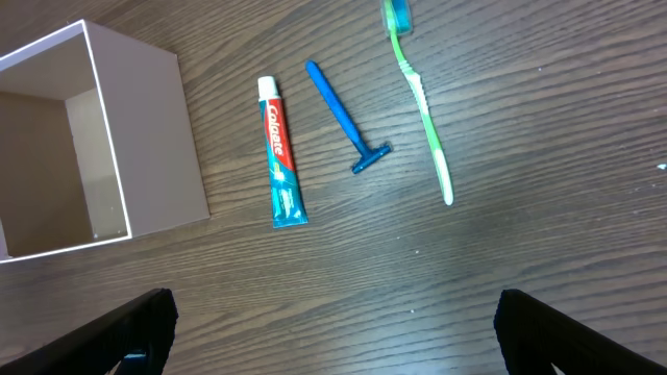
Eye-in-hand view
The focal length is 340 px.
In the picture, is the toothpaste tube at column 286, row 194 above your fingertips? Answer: yes
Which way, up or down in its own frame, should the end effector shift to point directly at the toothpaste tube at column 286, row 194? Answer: down
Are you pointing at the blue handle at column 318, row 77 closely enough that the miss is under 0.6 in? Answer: no
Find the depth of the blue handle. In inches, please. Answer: 12.4
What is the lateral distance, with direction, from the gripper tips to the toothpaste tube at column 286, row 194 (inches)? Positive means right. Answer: -1.8
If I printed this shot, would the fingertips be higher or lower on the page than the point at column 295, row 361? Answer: higher
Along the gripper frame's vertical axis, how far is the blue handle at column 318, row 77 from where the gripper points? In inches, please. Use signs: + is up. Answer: 1.3
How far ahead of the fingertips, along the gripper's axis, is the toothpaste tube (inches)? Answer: 8.8
